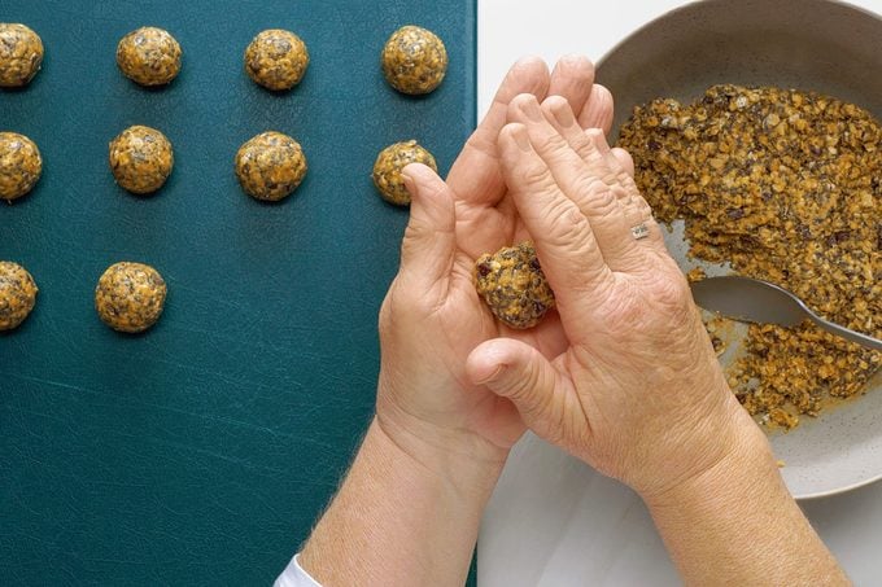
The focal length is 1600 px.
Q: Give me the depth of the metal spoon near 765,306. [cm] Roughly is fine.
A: around 78 centimetres
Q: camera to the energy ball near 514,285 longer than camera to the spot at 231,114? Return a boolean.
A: false
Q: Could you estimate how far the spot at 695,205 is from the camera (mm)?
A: around 780 millimetres
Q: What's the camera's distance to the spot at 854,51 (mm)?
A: around 759 millimetres
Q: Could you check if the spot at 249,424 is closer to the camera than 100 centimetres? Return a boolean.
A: true
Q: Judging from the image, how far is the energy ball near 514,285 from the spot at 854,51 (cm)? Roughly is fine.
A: around 21 centimetres
